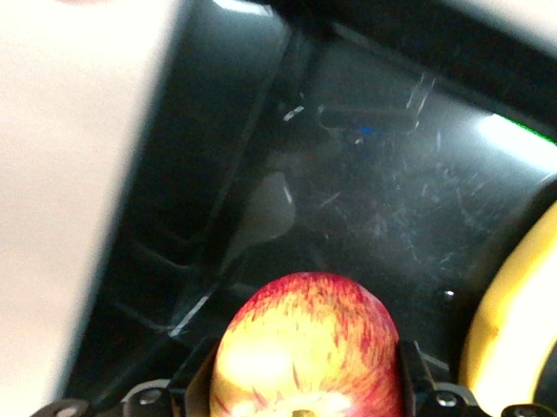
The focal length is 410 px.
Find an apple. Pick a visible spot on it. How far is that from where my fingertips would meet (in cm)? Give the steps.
Where the fingertips would meet: at (308, 370), depth: about 16.4 cm
Apple: at (306, 386), depth: about 12.4 cm
Forward = object depth - fingertip depth = 12.4 - 16.4 = -4.0 cm
Right of the fingertips: about 0.2 cm
Down from the fingertips: about -1.0 cm
Distance = sqrt(forward^2 + right^2 + down^2) = sqrt((-4.0)^2 + 0.2^2 + (-1.0)^2) = 4.1 cm
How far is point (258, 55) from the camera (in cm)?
20.4
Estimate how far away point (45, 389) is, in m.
0.30
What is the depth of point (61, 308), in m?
0.28
